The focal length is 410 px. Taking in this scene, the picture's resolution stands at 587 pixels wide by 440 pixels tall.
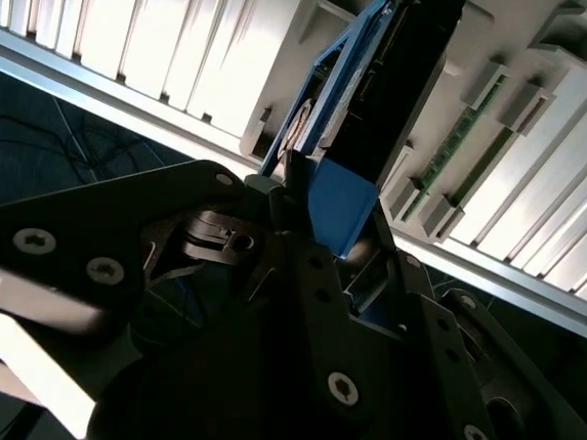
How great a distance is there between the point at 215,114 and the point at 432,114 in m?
0.18

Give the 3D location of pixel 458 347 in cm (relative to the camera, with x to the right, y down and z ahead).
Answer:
(3.6, 2.8, 8.8)

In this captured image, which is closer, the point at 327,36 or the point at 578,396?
the point at 327,36

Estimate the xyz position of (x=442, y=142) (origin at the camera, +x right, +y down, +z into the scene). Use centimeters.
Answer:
(12.4, -6.5, 34.0)

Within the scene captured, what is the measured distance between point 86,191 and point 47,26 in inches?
13.02

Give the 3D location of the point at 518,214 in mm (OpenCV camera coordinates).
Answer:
(210, -5, 378)

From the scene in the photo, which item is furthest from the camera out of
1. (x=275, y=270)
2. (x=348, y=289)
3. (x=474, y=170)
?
(x=474, y=170)

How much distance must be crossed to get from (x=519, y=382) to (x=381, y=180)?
0.07 metres

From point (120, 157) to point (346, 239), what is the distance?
1304 millimetres

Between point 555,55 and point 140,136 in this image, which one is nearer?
point 555,55

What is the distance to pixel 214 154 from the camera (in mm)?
371

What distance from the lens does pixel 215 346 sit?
0.231ft

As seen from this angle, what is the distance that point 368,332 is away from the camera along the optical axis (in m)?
0.09

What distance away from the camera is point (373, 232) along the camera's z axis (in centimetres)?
13.3

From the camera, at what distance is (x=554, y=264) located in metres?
0.40

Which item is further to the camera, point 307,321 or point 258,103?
point 258,103

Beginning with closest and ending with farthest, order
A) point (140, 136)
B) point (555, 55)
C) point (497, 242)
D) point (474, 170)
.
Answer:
point (555, 55), point (474, 170), point (497, 242), point (140, 136)

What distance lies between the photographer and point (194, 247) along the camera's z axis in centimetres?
10.4

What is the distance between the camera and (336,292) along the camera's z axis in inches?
3.40

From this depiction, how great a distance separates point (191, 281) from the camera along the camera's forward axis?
4.756 ft

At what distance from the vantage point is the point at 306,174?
5.27 inches

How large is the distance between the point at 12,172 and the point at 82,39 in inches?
48.94

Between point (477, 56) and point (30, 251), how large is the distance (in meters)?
0.33
